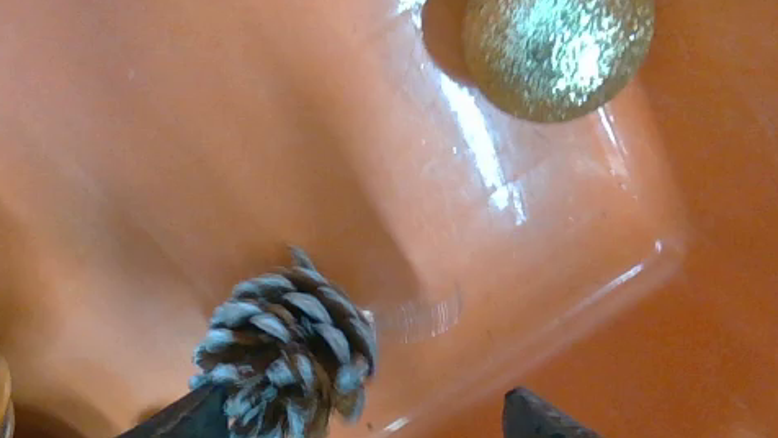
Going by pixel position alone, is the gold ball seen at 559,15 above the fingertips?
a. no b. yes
b
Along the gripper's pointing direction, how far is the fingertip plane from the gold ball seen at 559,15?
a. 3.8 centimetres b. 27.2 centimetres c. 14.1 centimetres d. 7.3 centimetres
a
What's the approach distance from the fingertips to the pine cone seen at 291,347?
0.8 centimetres.
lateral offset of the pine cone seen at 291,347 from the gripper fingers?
Left by 1.7 centimetres.
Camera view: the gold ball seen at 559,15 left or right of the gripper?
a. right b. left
a
